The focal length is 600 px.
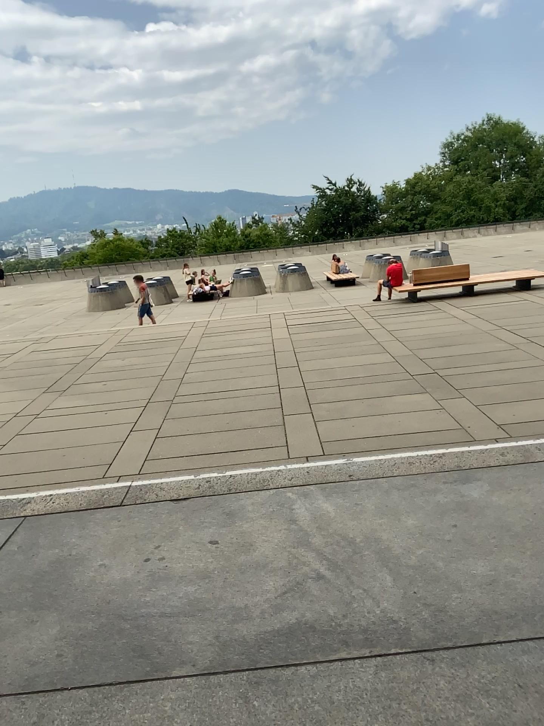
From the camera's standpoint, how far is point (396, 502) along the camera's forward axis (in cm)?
304

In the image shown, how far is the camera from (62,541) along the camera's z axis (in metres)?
2.97

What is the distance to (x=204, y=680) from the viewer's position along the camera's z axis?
6.44 feet

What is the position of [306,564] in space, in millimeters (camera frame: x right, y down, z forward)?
(140, 867, 2568)

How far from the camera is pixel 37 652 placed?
2.18 m

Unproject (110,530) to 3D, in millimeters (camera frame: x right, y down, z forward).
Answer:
(-822, 856, 3043)

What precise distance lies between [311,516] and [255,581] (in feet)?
1.93

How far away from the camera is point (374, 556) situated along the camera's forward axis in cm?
257

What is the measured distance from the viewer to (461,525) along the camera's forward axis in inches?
109

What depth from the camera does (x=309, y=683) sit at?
190 cm

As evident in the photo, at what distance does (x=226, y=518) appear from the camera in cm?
306

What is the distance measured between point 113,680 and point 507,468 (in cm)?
234

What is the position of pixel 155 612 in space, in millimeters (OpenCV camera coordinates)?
(-456, 977, 2340)

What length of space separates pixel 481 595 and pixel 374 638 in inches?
18.3

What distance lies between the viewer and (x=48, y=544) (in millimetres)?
2963
